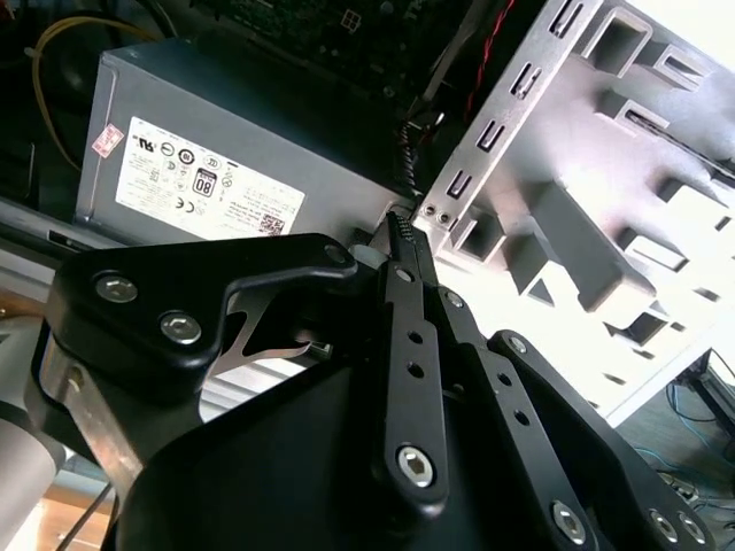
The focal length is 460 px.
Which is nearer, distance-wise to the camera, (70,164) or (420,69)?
(70,164)

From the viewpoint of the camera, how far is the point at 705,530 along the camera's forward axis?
7.9 cm

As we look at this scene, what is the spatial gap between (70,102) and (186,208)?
0.200 meters

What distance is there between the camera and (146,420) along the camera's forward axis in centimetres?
7.0

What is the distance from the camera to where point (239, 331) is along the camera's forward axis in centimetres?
9.7

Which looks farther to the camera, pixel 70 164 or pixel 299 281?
pixel 70 164

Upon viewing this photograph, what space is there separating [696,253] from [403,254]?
35.6cm

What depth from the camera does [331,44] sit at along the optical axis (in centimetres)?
29.6

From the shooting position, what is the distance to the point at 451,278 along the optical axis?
406 mm

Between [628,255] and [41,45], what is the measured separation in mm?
441

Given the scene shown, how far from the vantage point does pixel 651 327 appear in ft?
1.244

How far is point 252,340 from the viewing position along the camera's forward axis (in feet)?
0.352

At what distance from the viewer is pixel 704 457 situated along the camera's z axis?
1878 mm

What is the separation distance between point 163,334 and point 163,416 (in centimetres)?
1.3

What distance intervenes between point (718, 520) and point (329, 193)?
2884 mm

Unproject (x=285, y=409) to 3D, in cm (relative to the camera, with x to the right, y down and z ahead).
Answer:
(-1.3, 2.2, 7.4)

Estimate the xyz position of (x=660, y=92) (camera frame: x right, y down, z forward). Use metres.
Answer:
(0.205, -0.125, 0.313)

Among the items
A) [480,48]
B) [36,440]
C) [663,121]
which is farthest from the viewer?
[36,440]

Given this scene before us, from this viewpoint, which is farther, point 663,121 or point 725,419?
point 725,419

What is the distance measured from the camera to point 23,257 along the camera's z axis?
207 millimetres

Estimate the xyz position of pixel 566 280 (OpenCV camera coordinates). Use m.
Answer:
(0.176, 0.008, 0.398)

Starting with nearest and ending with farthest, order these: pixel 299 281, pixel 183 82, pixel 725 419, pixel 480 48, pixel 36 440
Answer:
pixel 299 281, pixel 480 48, pixel 183 82, pixel 36 440, pixel 725 419
